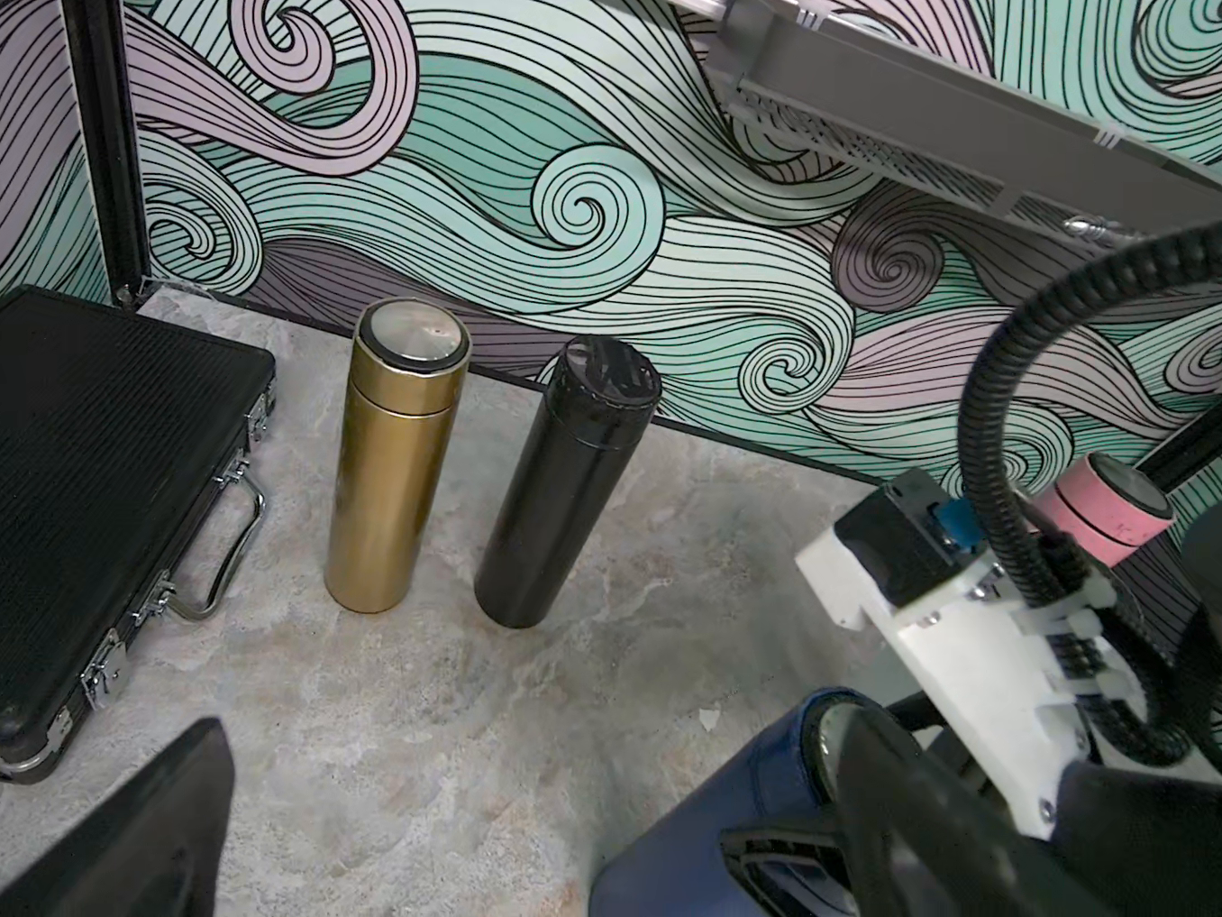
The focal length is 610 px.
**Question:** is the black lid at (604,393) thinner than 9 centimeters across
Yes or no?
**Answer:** Yes

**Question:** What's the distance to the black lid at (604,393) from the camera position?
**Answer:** 33 centimeters

